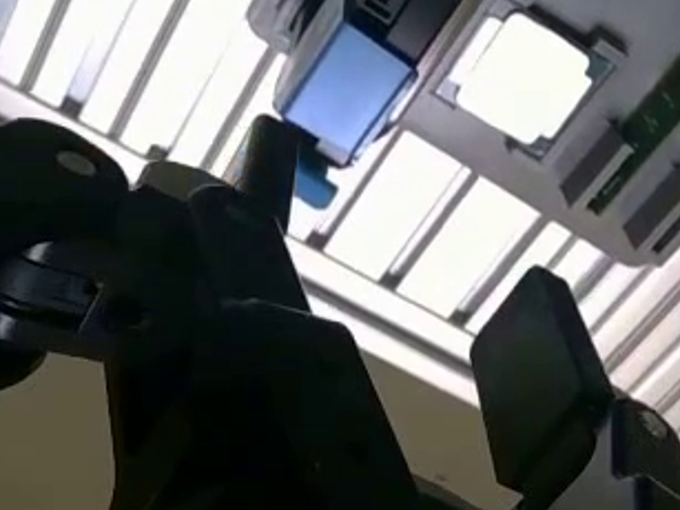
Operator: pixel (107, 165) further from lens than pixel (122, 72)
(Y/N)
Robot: N.
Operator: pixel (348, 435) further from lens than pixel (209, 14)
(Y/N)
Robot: N.
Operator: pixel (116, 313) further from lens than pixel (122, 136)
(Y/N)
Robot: N.
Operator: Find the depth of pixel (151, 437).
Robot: 9.6 cm.
